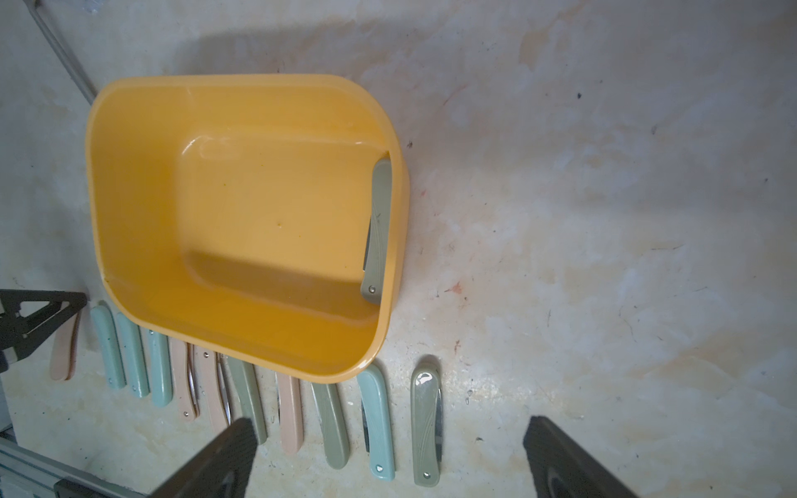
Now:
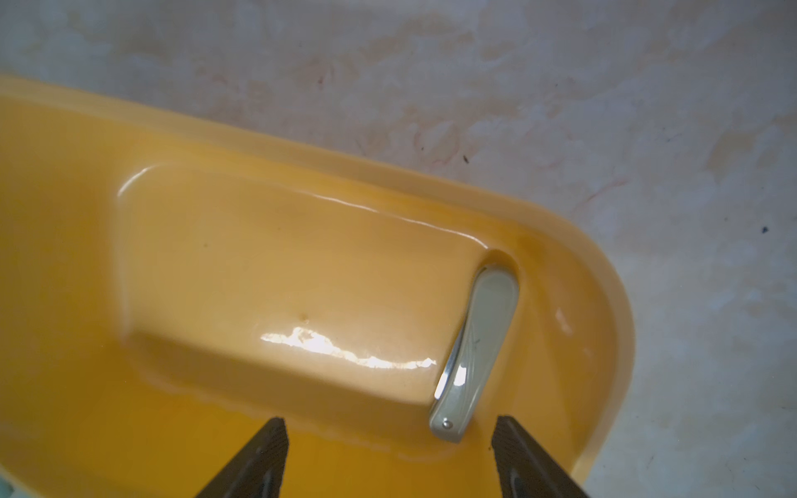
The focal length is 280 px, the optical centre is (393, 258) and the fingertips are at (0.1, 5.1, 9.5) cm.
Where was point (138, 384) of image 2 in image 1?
[192, 283]
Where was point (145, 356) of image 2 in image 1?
[196, 267]
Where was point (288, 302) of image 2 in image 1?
[272, 217]
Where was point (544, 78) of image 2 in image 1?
[399, 33]
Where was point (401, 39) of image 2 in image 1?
[316, 35]
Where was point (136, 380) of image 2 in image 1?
[191, 281]
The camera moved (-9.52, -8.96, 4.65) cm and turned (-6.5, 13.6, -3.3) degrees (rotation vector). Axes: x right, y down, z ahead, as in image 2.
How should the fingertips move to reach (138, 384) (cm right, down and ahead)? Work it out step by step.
Same point in image 1: (192, 283)
Lens distortion: small
Corrected for the turn = (192, 283) rotated by (6.5, -13.6, 3.3) degrees = (68, 237)
Disparity in y = 237 - 384 = -147 px
Pixels from centre = 237 - 258 = -21 px
Depth = (focal length × move down - pixels from centre × move ahead) / disparity = (280 × (-8.96) - (-21) × 4.65) / (-147) = (-2508.8 - (-97.65)) / (-147) = -2411.15 / (-147) = 16.4 cm
Right of the camera ≈ -15.0 cm
Down from the camera ≈ 6.9 cm
Offset = (right, down, depth) - fingertips = (-15.0, 6.9, 16.4) - (0.1, 5.1, 9.5) = (-15.1, 1.8, 6.9) cm
Between the fingers? no
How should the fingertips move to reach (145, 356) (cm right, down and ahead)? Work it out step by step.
Same point in image 1: (196, 267)
Lens distortion: small
Corrected for the turn = (196, 267) rotated by (6.5, -13.6, 3.3) degrees = (73, 217)
Disparity in y = 217 - 356 = -139 px
Pixels from centre = 217 - 258 = -41 px
Depth = (focal length × move down - pixels from centre × move ahead) / disparity = (280 × (-8.96) - (-41) × 4.65) / (-139) = (-2508.8 - (-190.65)) / (-139) = -2318.15 / (-139) = 16.7 cm
Right of the camera ≈ -14.8 cm
Down from the camera ≈ 5.4 cm
Offset = (right, down, depth) - fingertips = (-14.8, 5.4, 16.7) - (0.1, 5.1, 9.5) = (-14.9, 0.3, 7.2) cm
Between the fingers? no
